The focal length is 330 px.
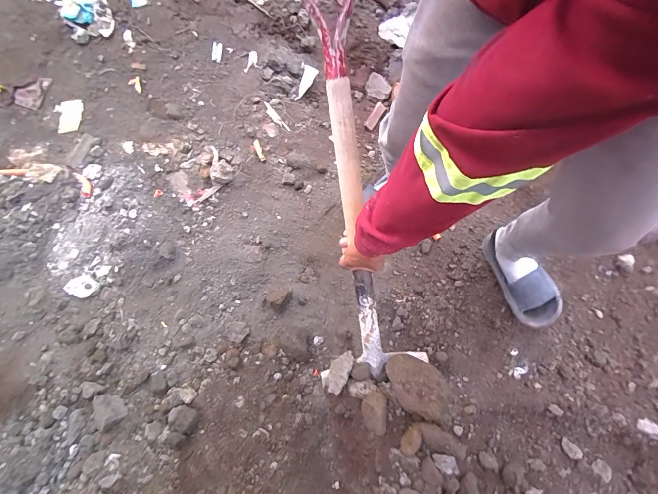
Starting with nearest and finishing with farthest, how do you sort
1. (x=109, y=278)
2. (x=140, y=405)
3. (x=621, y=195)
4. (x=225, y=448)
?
(x=621, y=195) < (x=225, y=448) < (x=140, y=405) < (x=109, y=278)

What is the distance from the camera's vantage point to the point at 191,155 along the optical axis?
1.10 meters

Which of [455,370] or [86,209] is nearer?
[455,370]

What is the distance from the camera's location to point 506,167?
0.782ft

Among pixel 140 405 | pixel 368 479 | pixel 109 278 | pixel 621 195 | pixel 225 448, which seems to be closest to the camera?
pixel 621 195

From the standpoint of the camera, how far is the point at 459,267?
0.98 m

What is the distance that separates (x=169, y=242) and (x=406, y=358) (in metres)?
0.76

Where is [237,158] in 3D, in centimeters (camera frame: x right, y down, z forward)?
(-30.1, -29.3, 110.0)

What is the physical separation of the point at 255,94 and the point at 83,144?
593mm

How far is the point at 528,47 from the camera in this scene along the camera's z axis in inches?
6.95

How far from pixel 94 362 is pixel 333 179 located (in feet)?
2.83

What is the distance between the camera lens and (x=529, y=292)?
895 mm

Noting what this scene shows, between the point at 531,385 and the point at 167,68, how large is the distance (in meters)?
1.53

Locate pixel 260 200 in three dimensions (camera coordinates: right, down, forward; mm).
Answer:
(-213, -147, 1046)

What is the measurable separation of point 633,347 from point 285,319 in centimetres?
99.7

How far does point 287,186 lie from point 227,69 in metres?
0.51

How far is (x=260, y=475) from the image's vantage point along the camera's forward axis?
2.523 ft

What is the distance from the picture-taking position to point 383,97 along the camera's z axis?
3.736 feet

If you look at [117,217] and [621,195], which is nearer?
[621,195]

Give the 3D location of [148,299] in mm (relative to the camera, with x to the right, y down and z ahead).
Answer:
(-536, 156, 988)

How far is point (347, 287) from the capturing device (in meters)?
0.97

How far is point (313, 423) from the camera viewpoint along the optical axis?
86.3 centimetres

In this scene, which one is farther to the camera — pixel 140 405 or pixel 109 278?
pixel 109 278
